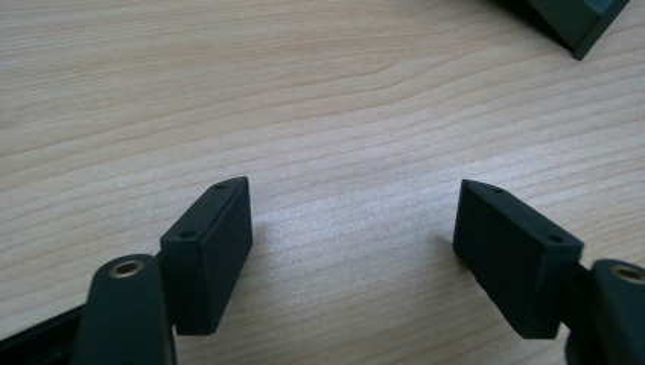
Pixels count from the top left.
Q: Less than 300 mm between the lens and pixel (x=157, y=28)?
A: yes
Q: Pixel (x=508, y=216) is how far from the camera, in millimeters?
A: 75 mm
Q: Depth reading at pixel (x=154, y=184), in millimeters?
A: 121 mm
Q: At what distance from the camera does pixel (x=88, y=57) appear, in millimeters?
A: 151 mm
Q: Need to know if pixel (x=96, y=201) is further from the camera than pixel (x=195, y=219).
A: yes
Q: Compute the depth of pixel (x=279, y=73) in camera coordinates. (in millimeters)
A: 148 mm
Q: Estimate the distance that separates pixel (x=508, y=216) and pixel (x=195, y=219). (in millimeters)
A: 69 mm
